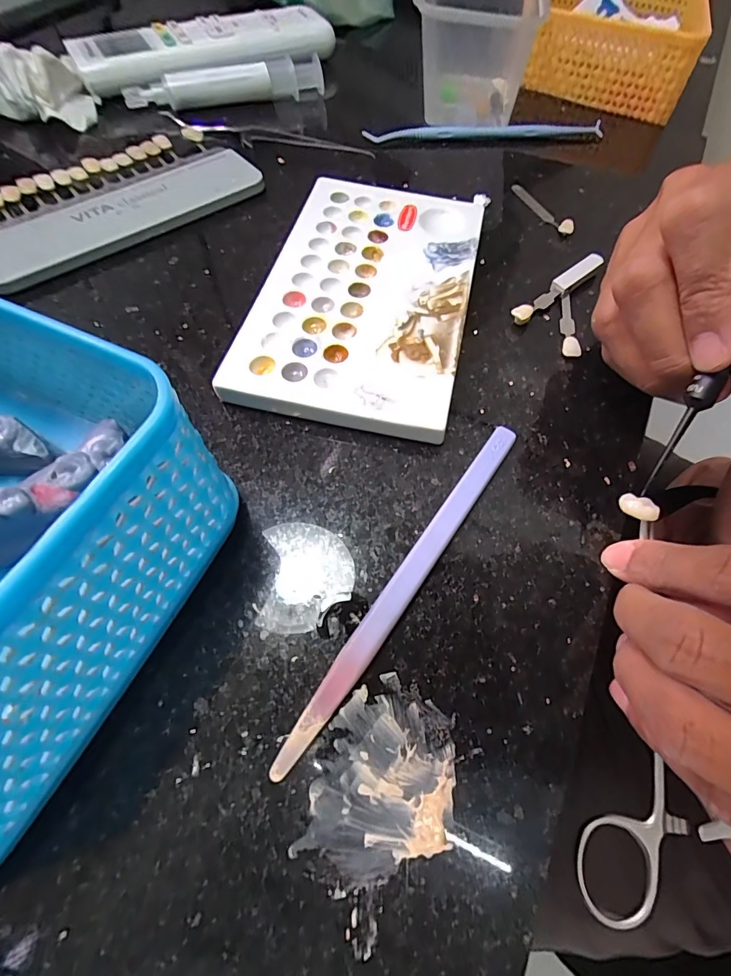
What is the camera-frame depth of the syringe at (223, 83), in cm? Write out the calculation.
Edges: (122, 94), (323, 76)
Physical size across the view: about 13.4 cm
Size in the image = sqrt((323 - 122)^2 + (94 - 76)^2) = 202 px
Focal length: about 440 px
Depth = focal length * physical size / size in the image = 440 * 13.4 / 202 = 29.2 cm
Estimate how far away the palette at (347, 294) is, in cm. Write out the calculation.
Edges: (370, 186), (325, 423)
Physical size across the view: about 11.6 cm
Size in the image = sqrt((370 - 325)^2 + (423 - 186)^2) = 241 px
Depth = focal length * physical size / size in the image = 440 * 11.6 / 241 = 21.2 cm
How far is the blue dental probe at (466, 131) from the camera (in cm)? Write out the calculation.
Edges: (364, 138), (602, 130)
Physical size across the view: about 15.9 cm
Size in the image = sqrt((602 - 364)^2 + (138 - 130)^2) = 238 px
Depth = focal length * physical size / size in the image = 440 * 15.9 / 238 = 29.4 cm
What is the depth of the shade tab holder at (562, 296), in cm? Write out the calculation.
Edges: (591, 253), (566, 358)
Physical size across the view: about 5.4 cm
Size in the image = sqrt((591 - 566)^2 + (358 - 253)^2) = 108 px
Depth = focal length * physical size / size in the image = 440 * 5.4 / 108 = 22.0 cm
